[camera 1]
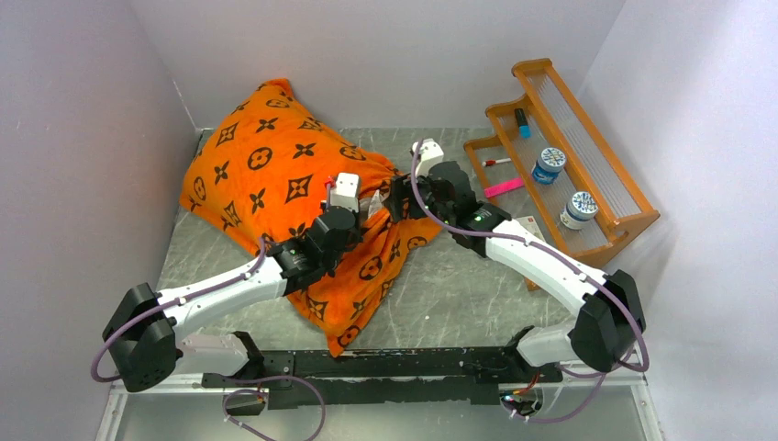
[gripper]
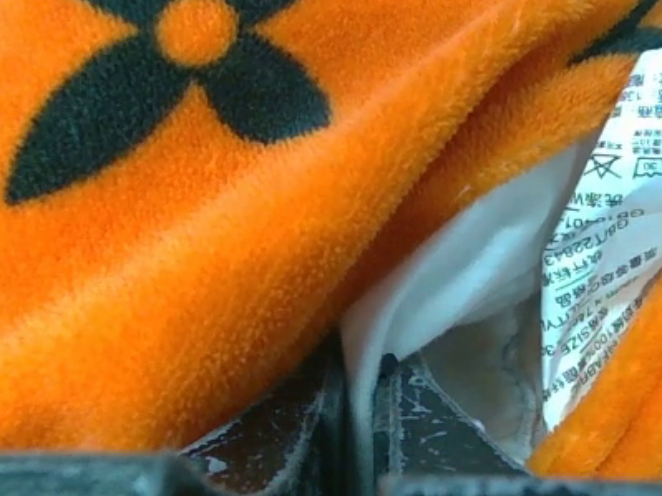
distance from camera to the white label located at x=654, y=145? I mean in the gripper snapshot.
4.7 in

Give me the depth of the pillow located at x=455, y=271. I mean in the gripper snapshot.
4.5 in

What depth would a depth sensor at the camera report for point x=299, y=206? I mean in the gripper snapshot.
3.7 in

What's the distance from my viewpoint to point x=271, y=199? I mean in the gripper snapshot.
3.8 in

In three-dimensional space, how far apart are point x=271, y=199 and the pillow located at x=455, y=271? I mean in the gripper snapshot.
1.4 in

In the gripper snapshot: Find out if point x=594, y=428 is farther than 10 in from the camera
no

